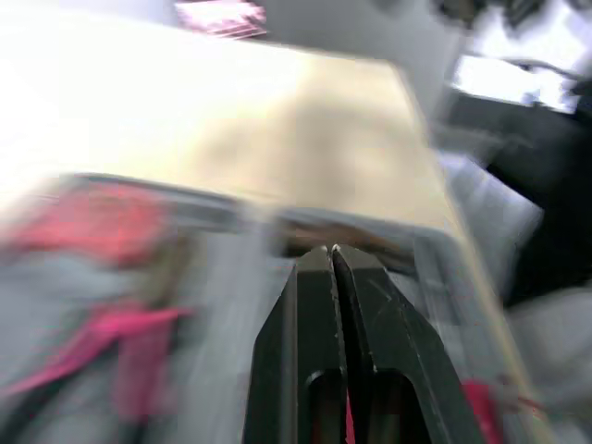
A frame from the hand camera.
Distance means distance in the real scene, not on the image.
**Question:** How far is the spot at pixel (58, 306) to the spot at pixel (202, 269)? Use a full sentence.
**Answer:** The vector from the spot at pixel (58, 306) to the spot at pixel (202, 269) has a length of 6.1 centimeters.

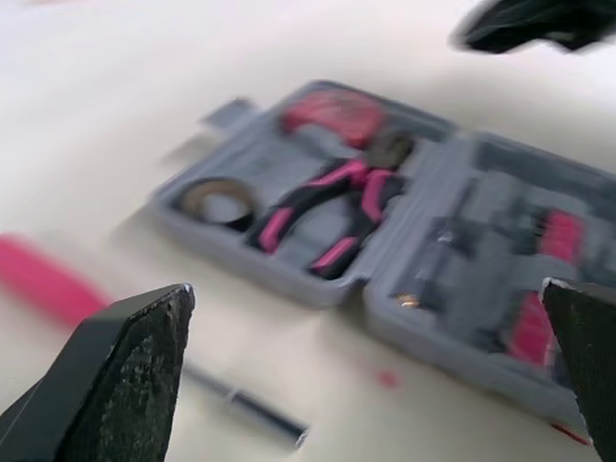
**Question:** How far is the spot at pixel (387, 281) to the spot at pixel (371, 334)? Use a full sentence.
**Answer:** The vector from the spot at pixel (387, 281) to the spot at pixel (371, 334) has a length of 2.6 centimeters.

